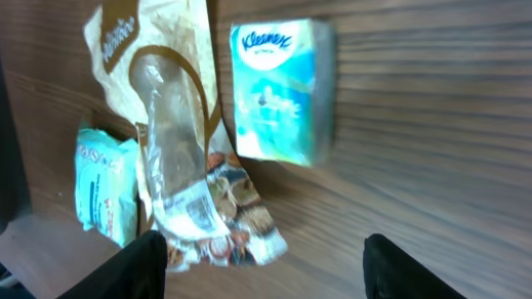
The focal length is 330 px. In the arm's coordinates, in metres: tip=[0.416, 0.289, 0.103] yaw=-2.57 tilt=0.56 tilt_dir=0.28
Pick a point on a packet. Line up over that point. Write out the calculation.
Packet: pixel (106, 156)
Where the gripper would land: (373, 147)
Gap right in the image ≈ -0.232 m
Gap up in the image ≈ -0.047 m
Image right, in the arm's axes = (cos(yaw), sin(yaw)) = (cos(-2.57), sin(-2.57)) = (-0.841, -0.541)
Image up, in the arm's axes = (-sin(yaw), cos(yaw)) = (0.541, -0.841)
Move = gap right × image right + gap up × image up = -0.232 × (-0.841, -0.541) + (-0.047) × (0.541, -0.841) = (0.170, 0.165) m
Target = tip + move = (0.416, 0.289) + (0.170, 0.165) = (0.586, 0.454) m
Length of the move = √(0.170² + 0.165²) = 0.237 m
Lined up before moving (within 0.02 m)? 0.237 ≥ 0.02, so no
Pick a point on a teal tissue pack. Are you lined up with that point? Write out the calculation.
Teal tissue pack: pixel (281, 50)
Where the gripper would land: (373, 147)
Gap right in the image ≈ -0.041 m
Gap up in the image ≈ 0.051 m
Image right, in the arm's axes = (cos(yaw), sin(yaw)) = (cos(-2.57), sin(-2.57)) = (-0.841, -0.541)
Image up, in the arm's axes = (-sin(yaw), cos(yaw)) = (0.541, -0.841)
Move = gap right × image right + gap up × image up = -0.041 × (-0.841, -0.541) + 0.051 × (0.541, -0.841) = (0.062, -0.021) m
Target = tip + move = (0.416, 0.289) + (0.062, -0.021) = (0.478, 0.268) m
Length of the move = √(0.062² + (-0.021)²) = 0.065 m
Lined up (within 0.02 m)? 0.065 ≥ 0.02, so no
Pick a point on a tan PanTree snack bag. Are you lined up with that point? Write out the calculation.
Tan PanTree snack bag: pixel (147, 28)
Where the gripper would land: (373, 147)
Gap right in the image ≈ -0.131 m
Gap up in the image ≈ 0.063 m
Image right, in the arm's axes = (cos(yaw), sin(yaw)) = (cos(-2.57), sin(-2.57)) = (-0.841, -0.541)
Image up, in the arm's axes = (-sin(yaw), cos(yaw)) = (0.541, -0.841)
Move = gap right × image right + gap up × image up = -0.131 × (-0.841, -0.541) + 0.063 × (0.541, -0.841) = (0.144, 0.018) m
Target = tip + move = (0.416, 0.289) + (0.144, 0.018) = (0.560, 0.307) m
Length of the move = √(0.144² + 0.018²) = 0.145 m
Lined up (within 0.02 m)? 0.145 ≥ 0.02, so no
